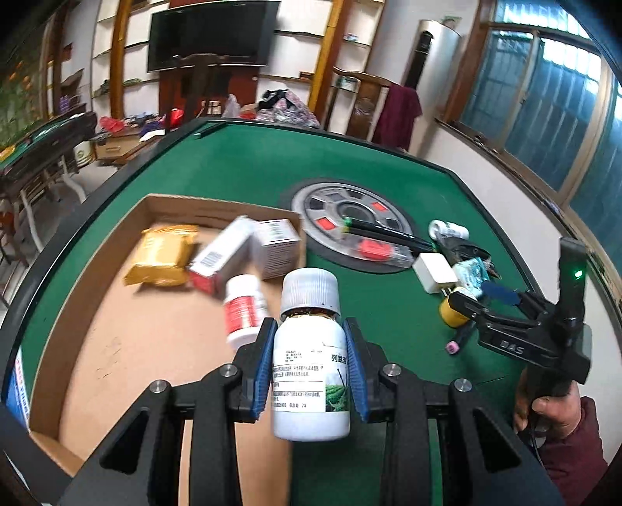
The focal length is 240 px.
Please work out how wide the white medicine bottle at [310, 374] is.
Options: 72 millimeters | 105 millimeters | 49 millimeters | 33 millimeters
33 millimeters
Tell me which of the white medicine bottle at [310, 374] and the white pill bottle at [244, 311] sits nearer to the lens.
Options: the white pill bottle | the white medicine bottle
the white medicine bottle
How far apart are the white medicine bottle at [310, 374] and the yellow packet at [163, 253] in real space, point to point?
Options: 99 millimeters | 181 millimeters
181 millimeters
